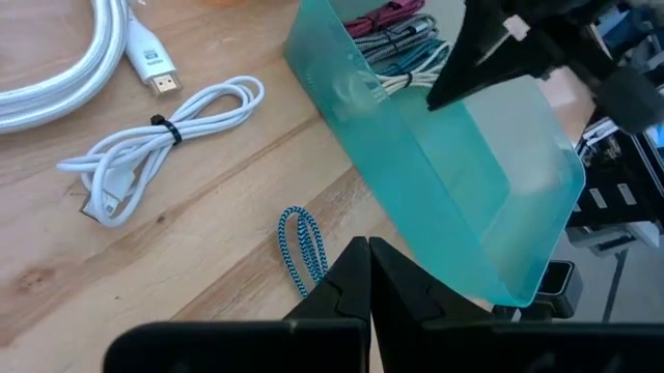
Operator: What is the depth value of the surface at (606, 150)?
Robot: 23.3 in
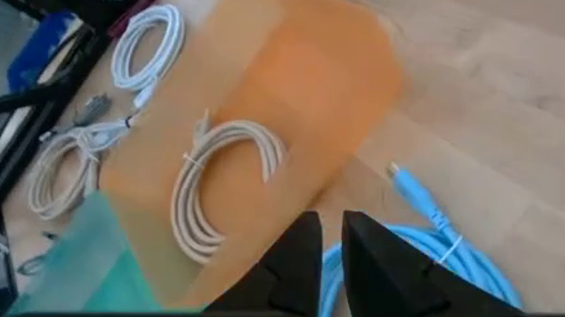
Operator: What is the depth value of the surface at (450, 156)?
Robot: 11.2 in
